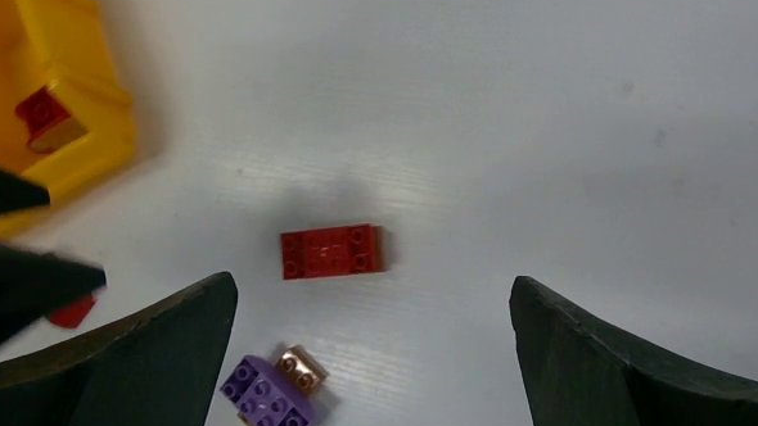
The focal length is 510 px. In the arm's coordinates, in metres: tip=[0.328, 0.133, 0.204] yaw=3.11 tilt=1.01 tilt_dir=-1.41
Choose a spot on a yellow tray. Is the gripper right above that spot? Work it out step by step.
Yellow tray: pixel (35, 34)
Where the gripper would land: (467, 282)
Error right in the image ≈ -0.275 m
Error up in the image ≈ 0.165 m
Image right, in the arm's axes = (cos(yaw), sin(yaw)) = (cos(3.11), sin(3.11)) = (-1.000, 0.032)
Image up, in the arm's axes = (-sin(yaw), cos(yaw)) = (-0.032, -1.000)
Move = error right × image right + error up × image up = -0.275 × (-1.000, 0.032) + 0.165 × (-0.032, -1.000) = (0.270, -0.174) m
Goal = tip + move = (0.328, 0.133) + (0.270, -0.174) = (0.598, -0.041) m
Length of the move = √(0.270² + (-0.174)²) = 0.321 m
Lined up (within 0.02 m)? 0.321 ≥ 0.02, so no
